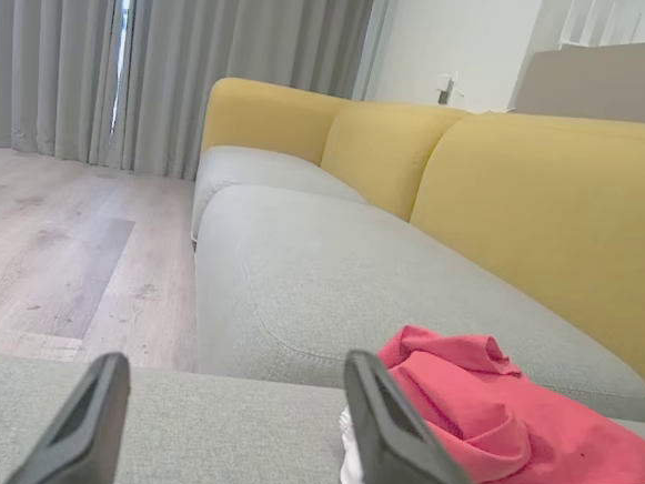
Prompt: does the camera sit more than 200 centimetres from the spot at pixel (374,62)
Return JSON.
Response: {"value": true}

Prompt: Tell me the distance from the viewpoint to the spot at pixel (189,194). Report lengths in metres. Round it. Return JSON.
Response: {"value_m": 3.09}

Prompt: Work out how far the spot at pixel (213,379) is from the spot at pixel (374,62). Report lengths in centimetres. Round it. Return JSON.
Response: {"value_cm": 321}

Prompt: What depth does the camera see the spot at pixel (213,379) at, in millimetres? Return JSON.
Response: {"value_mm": 423}

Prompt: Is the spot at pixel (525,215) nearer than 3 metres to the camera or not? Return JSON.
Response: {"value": true}

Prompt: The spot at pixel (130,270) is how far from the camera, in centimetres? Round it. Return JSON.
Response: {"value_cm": 167}

